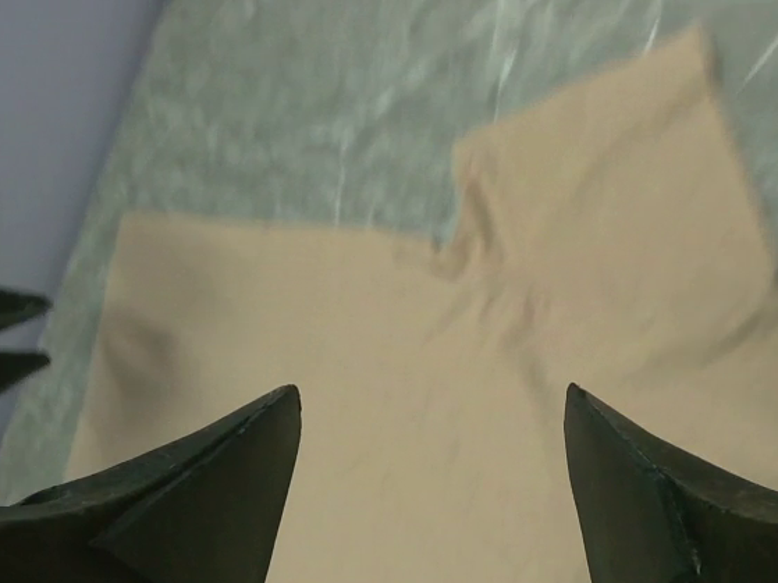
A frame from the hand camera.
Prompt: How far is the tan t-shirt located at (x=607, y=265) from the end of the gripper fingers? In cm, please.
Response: approx. 25.0 cm

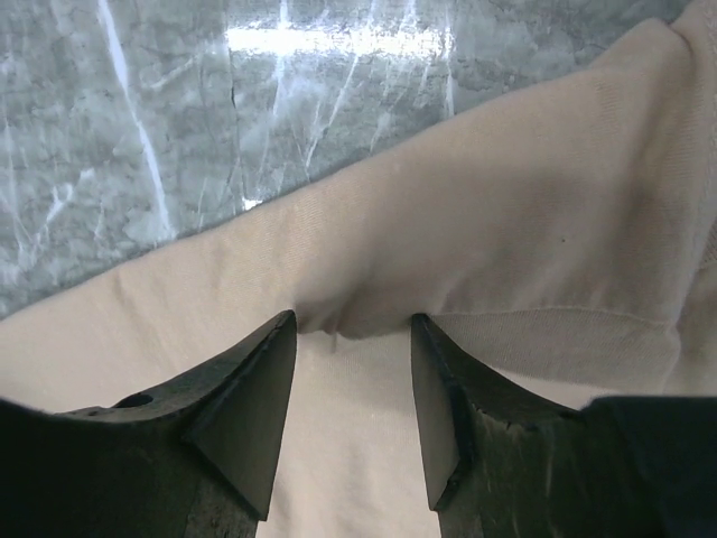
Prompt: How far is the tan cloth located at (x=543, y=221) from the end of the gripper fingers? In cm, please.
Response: approx. 6.8 cm

